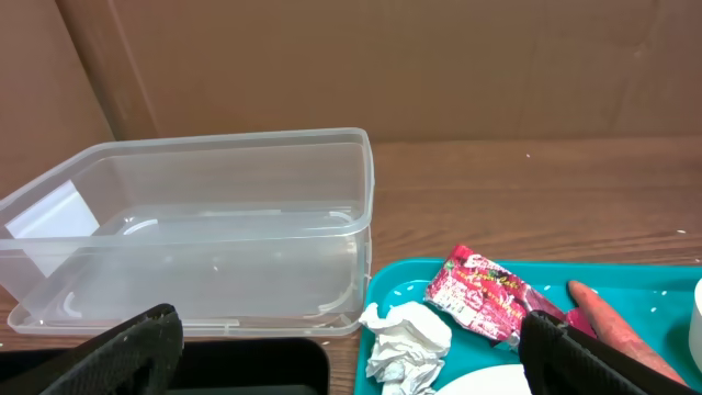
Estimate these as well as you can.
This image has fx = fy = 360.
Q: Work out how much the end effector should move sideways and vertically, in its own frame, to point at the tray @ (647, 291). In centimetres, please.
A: The alignment correction needed for the tray @ (647, 291) in the gripper's own frame is 25.4 centimeters right and 13.2 centimeters down.
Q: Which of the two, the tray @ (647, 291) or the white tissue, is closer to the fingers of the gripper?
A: The white tissue is closer.
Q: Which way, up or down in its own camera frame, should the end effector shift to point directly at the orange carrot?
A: It's down.
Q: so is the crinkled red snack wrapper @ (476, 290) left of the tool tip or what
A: no
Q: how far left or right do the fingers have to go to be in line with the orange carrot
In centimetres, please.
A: It comes to 18.7 centimeters right.
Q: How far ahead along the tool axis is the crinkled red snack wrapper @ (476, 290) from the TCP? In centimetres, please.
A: Around 15.8 centimeters to go.
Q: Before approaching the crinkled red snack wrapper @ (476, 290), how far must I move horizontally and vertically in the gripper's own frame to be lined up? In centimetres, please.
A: The gripper should go 10.3 centimeters right and 12.4 centimeters down.
